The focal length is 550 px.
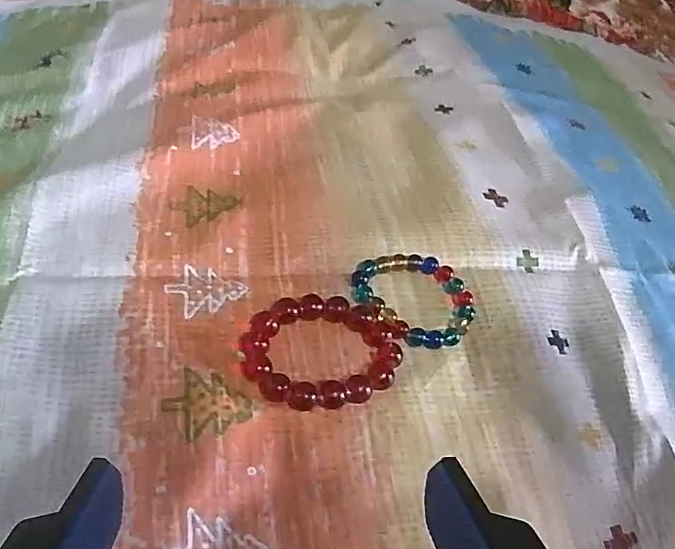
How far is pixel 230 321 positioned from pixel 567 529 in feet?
0.643

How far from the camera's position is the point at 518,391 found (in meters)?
0.271

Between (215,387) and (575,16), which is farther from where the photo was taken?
(575,16)

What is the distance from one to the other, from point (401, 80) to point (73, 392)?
37.4 cm

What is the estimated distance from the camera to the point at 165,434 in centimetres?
22.3

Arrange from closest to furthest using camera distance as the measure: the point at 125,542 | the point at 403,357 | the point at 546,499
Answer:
the point at 125,542 → the point at 546,499 → the point at 403,357

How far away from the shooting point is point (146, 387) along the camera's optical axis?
23.7 cm

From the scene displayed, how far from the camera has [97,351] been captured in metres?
0.244

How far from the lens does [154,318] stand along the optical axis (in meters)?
0.263

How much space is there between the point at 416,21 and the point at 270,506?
1.748 ft

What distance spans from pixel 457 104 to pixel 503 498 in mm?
332

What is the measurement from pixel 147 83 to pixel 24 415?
0.294 m

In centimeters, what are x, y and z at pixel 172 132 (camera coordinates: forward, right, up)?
(36.6, -11.4, 10.2)

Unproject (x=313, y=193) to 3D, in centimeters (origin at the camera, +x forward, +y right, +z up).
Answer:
(34.5, -1.5, 5.1)

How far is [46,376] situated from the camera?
9.00 inches

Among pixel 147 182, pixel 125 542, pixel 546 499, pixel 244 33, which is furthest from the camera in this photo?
pixel 244 33

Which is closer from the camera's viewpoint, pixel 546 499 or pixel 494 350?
pixel 546 499

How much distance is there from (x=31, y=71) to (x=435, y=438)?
1.425 feet

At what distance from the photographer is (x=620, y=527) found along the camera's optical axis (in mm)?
227

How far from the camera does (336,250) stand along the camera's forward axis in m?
0.314

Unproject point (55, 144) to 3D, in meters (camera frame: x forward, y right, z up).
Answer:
(0.345, -0.195, 0.097)

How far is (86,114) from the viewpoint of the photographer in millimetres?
373

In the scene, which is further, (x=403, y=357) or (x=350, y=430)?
(x=403, y=357)
